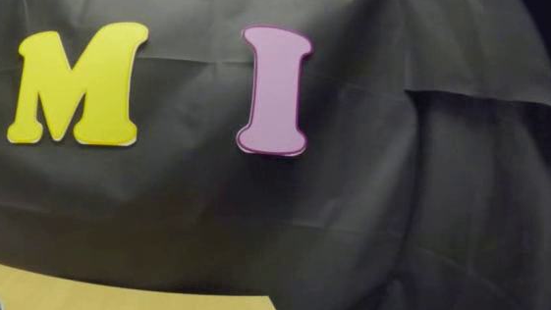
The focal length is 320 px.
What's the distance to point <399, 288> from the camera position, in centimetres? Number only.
92.5
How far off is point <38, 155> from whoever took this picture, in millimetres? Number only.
652
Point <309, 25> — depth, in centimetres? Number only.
79.7
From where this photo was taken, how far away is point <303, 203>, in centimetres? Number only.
81.8
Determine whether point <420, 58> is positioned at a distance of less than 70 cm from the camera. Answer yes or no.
no
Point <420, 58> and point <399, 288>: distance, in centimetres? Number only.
83.9
